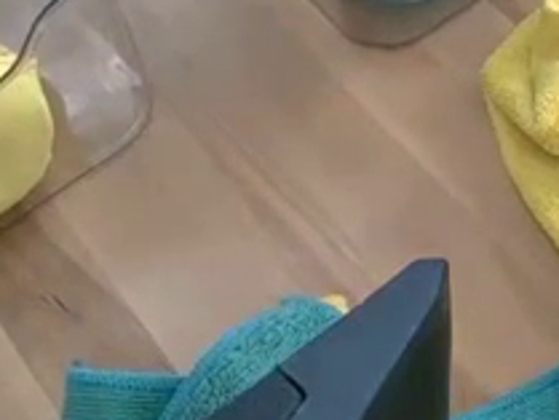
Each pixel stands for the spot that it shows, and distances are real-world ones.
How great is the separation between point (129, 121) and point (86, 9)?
0.246 ft

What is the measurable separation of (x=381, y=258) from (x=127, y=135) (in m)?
0.138

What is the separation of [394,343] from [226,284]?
31.3cm

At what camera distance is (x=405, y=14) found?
0.419 meters

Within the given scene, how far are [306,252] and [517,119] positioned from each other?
109 mm

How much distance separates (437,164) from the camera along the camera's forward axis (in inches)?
15.58

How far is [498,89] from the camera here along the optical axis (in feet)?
1.250

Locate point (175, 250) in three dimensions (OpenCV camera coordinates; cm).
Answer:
(-4.2, 1.7, 40.4)

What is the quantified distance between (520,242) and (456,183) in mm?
41

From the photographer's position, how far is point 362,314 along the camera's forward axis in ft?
0.290

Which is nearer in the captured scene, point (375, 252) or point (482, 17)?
point (375, 252)

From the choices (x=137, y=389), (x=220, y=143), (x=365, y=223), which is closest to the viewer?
(x=137, y=389)

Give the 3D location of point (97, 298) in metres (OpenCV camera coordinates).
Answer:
(-0.073, 0.036, 0.401)

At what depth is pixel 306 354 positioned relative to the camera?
80 millimetres

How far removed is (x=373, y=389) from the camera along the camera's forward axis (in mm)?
72

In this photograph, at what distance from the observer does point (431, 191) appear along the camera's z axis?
1.282ft

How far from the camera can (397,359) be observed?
7.7cm

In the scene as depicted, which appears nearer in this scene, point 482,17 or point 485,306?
point 485,306

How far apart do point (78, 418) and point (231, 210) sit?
0.114 metres

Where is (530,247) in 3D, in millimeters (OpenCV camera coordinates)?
(109, 17, 368)

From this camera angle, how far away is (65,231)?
41.9 centimetres

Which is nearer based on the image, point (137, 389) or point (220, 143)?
point (137, 389)

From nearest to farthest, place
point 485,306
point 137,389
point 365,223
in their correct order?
1. point 137,389
2. point 485,306
3. point 365,223
